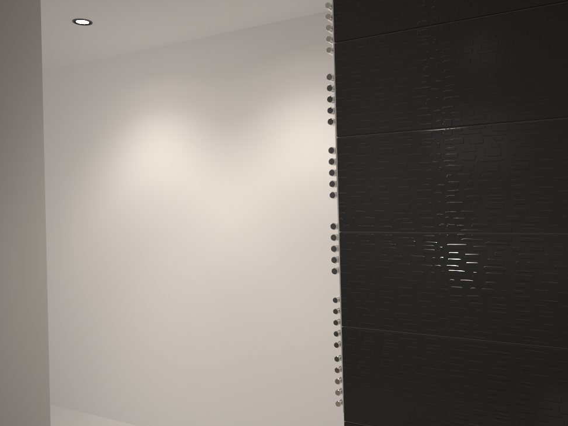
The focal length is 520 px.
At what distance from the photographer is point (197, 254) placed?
3.30 meters

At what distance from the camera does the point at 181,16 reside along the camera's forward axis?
2.85 m

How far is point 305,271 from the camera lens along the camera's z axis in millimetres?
2936

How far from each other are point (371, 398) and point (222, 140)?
6.66 ft

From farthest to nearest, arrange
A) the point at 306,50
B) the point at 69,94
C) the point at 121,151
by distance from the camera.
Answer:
1. the point at 69,94
2. the point at 121,151
3. the point at 306,50

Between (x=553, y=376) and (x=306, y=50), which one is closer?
(x=553, y=376)

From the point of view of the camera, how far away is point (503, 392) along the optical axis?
1.34 meters

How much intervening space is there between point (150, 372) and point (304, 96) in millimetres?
2093

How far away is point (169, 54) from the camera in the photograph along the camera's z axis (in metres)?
3.36

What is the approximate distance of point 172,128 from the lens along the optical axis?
3366 mm

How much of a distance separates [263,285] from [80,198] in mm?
1634

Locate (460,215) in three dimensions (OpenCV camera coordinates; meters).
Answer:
(0.47, 0.01, 1.37)

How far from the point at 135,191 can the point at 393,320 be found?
2488 mm

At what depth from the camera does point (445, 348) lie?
1.40m

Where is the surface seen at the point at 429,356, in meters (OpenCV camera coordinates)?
(0.40, 0.39, 1.43)

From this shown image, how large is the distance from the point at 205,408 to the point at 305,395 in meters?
0.73

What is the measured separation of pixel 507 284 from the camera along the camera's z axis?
4.34 feet

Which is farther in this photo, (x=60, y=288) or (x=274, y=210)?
(x=60, y=288)

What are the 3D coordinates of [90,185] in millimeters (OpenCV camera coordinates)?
(-1390, -194, 3746)

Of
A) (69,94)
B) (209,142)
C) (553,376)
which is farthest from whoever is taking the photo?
(69,94)

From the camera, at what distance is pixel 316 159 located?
2.88 metres

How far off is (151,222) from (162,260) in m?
0.26
